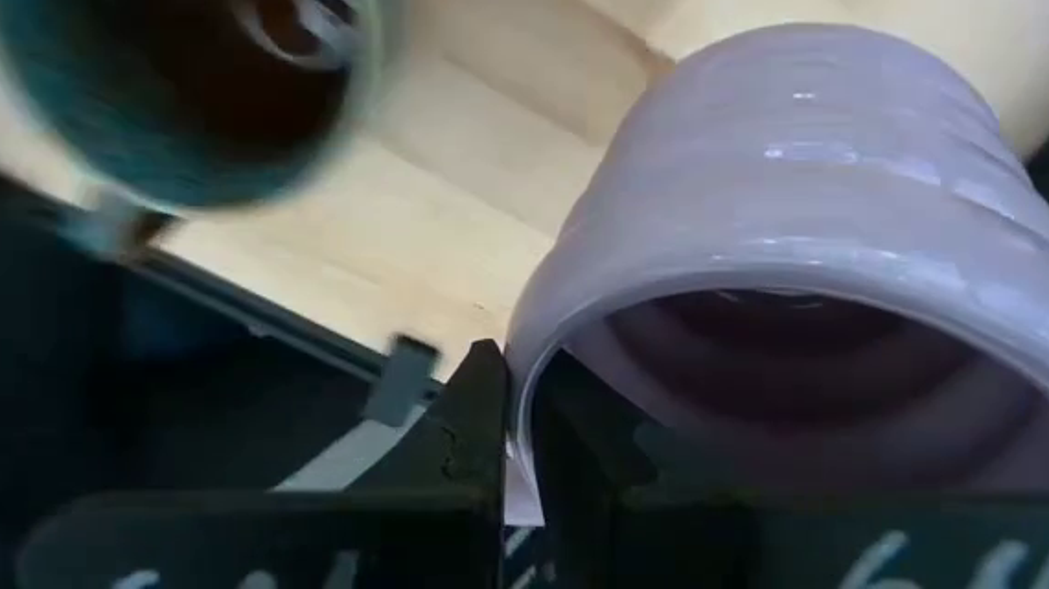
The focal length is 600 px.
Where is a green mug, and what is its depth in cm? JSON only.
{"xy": [194, 37], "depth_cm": 21.8}
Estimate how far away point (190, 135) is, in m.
0.192
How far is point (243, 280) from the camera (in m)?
0.314
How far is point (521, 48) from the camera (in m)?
0.250
